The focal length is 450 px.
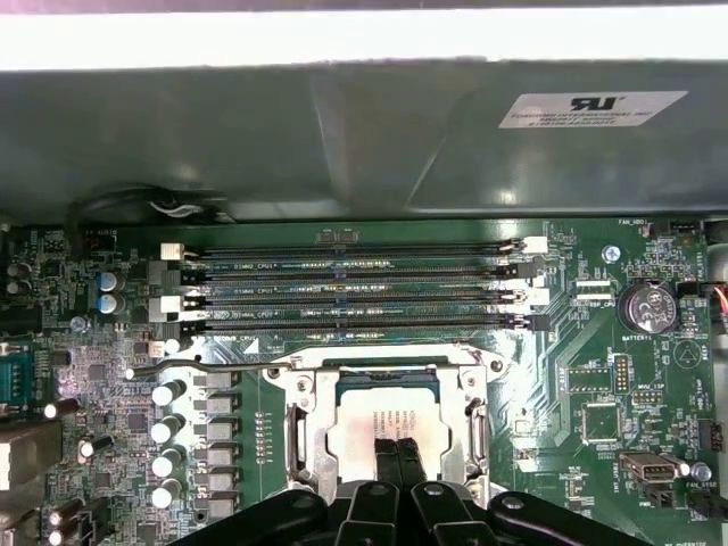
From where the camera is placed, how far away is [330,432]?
18.1 cm

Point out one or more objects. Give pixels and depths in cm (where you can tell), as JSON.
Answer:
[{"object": "cpu cover", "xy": [307, 431], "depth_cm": 18.1}, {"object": "thin wire lever", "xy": [195, 365]}]

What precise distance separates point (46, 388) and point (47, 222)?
0.229 ft

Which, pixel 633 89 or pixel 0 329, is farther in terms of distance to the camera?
pixel 0 329

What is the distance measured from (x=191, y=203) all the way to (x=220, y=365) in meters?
0.067

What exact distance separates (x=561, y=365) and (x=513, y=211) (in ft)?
0.229

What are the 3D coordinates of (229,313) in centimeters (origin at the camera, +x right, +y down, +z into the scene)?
(-5.7, 1.5, 18.9)

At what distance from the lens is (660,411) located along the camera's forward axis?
0.192 m

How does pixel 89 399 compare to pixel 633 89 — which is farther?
pixel 89 399

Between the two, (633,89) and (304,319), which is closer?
(633,89)

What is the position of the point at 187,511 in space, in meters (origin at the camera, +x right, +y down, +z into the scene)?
(-0.074, 0.097, 0.186)

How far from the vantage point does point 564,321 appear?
193mm

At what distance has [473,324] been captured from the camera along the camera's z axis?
190 mm

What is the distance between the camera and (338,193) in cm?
15.4

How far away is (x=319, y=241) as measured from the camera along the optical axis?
0.191 metres

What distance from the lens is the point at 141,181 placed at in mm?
138

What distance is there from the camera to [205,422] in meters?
0.186
